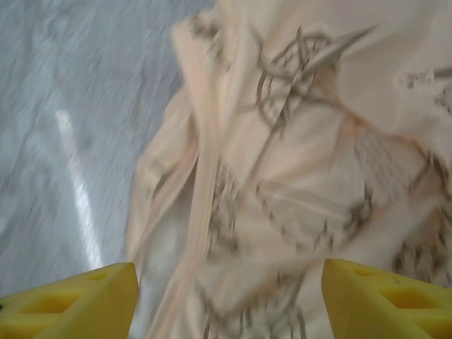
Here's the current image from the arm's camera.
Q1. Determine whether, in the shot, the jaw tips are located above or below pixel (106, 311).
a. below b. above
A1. b. above

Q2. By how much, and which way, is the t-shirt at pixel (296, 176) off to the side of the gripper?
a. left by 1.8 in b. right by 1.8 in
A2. b. right by 1.8 in

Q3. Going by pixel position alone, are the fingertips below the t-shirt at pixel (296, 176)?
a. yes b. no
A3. a. yes

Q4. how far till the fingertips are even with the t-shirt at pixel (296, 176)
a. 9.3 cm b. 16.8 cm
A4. a. 9.3 cm

